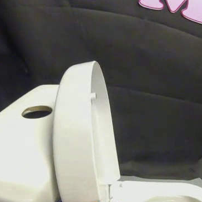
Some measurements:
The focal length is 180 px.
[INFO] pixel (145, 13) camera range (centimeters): 69.5
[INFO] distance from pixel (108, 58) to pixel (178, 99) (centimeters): 40.8
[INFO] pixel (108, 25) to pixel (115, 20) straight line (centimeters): 4.4
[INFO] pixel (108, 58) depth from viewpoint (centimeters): 76.2
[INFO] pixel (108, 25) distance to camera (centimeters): 71.1
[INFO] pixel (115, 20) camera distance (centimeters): 70.4
